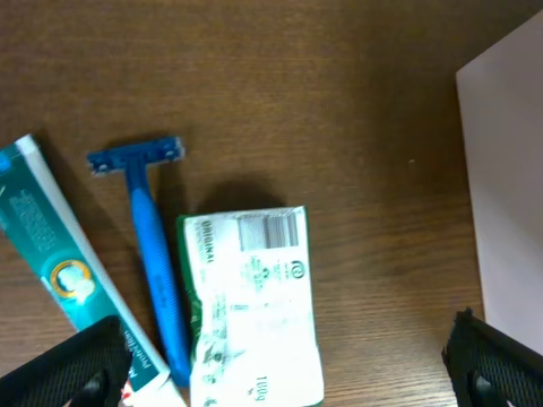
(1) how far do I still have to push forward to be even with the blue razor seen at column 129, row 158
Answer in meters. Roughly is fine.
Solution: 0.09 m
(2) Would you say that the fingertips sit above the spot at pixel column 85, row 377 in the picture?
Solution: yes
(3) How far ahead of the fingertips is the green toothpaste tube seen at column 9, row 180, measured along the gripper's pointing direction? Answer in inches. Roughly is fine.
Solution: 3 in
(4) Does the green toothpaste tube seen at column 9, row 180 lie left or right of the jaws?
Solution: left
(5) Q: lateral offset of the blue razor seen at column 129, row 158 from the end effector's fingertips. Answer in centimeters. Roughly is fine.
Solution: 7 cm to the left
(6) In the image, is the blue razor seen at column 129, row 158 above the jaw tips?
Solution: yes
